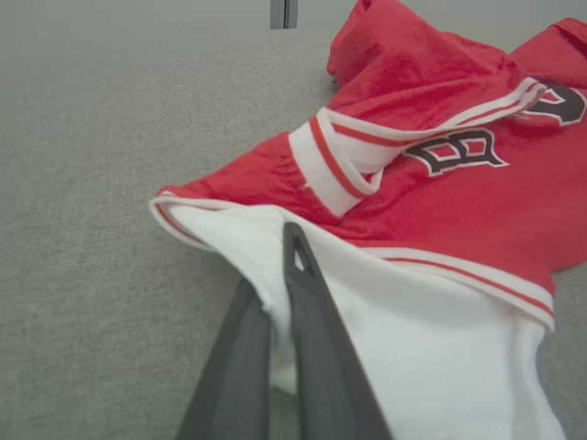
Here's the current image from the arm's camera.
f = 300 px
does the camera sit more than 20 centimetres from the garment at pixel (449,201)
Reply YES or NO.
Answer: NO
Which sits in front relative to the camera, the point at (337,134) or the point at (567,156)?
Answer: the point at (337,134)
What's the depth of the point at (227,79) in this frame?
Answer: 23.0 centimetres
What's farther from the viewpoint: the point at (426,401) or the point at (244,134)?
Answer: the point at (244,134)
